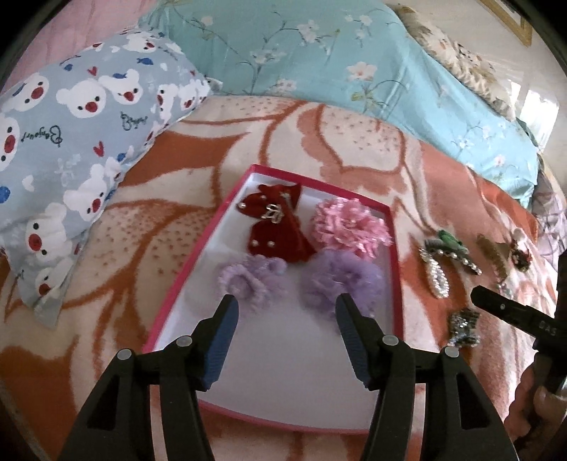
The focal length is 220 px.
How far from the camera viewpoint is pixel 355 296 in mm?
198

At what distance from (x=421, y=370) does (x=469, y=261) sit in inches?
13.28

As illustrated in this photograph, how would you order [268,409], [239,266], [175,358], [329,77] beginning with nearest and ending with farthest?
[175,358], [268,409], [239,266], [329,77]

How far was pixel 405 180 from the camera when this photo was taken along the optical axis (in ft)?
1.321

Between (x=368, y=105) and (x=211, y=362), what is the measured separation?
0.547 meters

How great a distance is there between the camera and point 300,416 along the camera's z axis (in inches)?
5.47

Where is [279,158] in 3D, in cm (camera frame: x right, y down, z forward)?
(-1.2, -14.3, 34.9)

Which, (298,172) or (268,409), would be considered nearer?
(268,409)

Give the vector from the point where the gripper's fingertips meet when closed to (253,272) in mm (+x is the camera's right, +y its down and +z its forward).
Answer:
(-31, -8, 70)

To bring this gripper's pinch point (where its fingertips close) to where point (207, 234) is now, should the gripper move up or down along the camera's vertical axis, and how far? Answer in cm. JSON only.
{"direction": "up", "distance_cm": 4.4}

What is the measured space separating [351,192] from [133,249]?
0.293 meters

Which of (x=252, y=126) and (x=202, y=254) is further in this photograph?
(x=252, y=126)

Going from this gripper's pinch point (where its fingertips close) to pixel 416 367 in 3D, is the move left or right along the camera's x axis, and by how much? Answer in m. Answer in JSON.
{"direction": "right", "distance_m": 0.050}

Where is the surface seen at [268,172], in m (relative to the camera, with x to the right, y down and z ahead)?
(-0.026, -0.101, 0.302)

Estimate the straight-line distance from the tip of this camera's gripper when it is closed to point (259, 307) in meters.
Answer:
0.059

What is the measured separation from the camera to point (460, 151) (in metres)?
0.451

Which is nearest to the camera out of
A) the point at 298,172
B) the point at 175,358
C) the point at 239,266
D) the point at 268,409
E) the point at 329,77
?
the point at 175,358

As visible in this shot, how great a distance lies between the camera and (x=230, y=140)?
1.151 feet

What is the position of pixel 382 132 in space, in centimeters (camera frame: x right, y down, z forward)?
(21.3, -24.7, 41.1)

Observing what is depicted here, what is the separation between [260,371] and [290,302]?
73mm

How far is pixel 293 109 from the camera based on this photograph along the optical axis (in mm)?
399

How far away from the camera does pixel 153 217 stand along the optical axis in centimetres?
23.7

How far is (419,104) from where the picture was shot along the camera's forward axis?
14.98 inches

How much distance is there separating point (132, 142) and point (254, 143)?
0.688 ft

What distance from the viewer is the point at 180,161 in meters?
0.308

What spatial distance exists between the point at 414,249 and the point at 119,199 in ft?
1.468

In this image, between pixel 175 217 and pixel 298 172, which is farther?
pixel 298 172
